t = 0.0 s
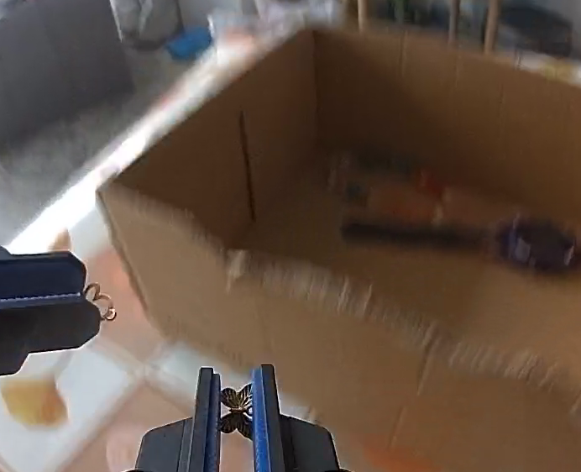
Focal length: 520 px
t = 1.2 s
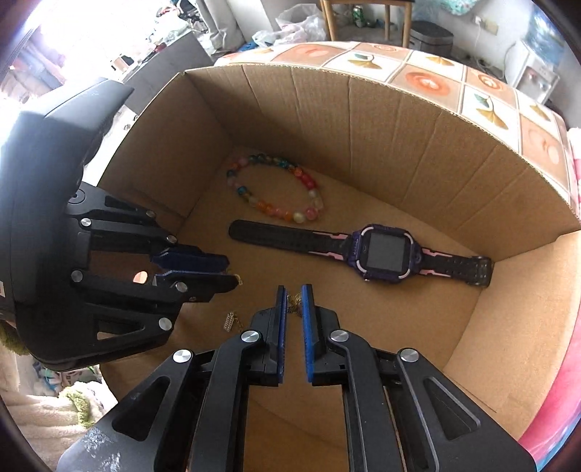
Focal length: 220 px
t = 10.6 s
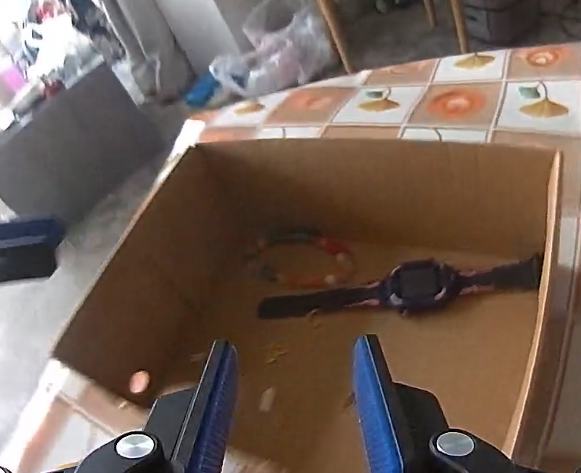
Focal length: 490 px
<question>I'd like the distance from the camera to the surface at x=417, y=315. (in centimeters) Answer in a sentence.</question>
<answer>The depth of the surface at x=417, y=315 is 34.8 cm.</answer>
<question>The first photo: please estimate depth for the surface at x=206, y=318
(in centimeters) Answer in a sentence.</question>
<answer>The camera sees the surface at x=206, y=318 at a depth of 24.3 cm.</answer>
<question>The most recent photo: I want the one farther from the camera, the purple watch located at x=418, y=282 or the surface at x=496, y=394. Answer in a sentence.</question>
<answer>Ranking the purple watch located at x=418, y=282 and the surface at x=496, y=394 by depth, the farther comes out as the purple watch located at x=418, y=282.</answer>
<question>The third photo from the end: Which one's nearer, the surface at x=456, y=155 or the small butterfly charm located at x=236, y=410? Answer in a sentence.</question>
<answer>The nearer to the camera, of the surface at x=456, y=155 and the small butterfly charm located at x=236, y=410, is the small butterfly charm located at x=236, y=410.</answer>
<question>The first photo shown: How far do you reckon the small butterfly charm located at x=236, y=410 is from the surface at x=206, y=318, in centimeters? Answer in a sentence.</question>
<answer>The vector from the small butterfly charm located at x=236, y=410 to the surface at x=206, y=318 has a length of 13.0 cm.</answer>
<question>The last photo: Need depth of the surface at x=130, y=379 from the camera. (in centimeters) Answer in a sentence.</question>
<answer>Relative to the camera, the surface at x=130, y=379 sits at a depth of 37.0 cm.</answer>
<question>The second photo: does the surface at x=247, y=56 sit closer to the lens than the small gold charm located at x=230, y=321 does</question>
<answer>Nope</answer>
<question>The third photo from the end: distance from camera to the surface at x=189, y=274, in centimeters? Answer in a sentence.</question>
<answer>Looking through the camera, the surface at x=189, y=274 is about 22.1 cm away.</answer>
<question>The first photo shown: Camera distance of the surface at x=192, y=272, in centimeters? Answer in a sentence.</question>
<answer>Measured from the camera, the surface at x=192, y=272 is 21.7 cm away.</answer>
